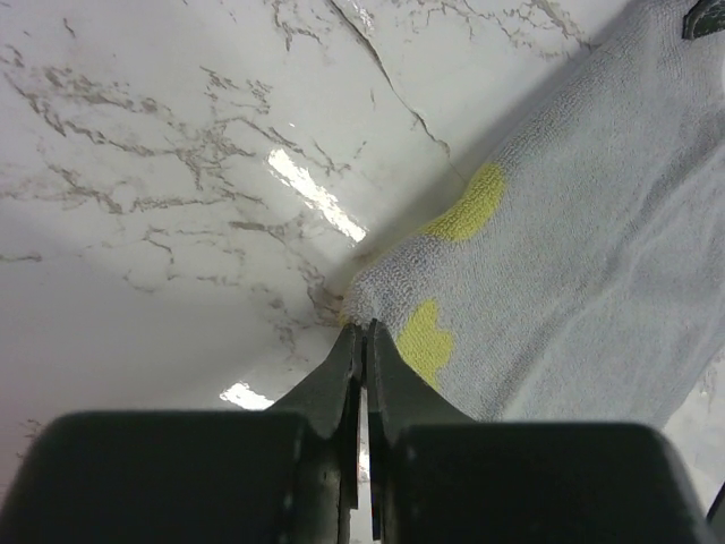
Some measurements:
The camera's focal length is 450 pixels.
(1) Need depth of point [37, 393] from the camera.
Solution: Around 4.7 in
(2) For this image, determine the depth of point [116, 383].
Solution: Around 5.1 in
(3) For the log: distance between point [134, 247] and point [306, 56]?
Solution: Around 3.0 in
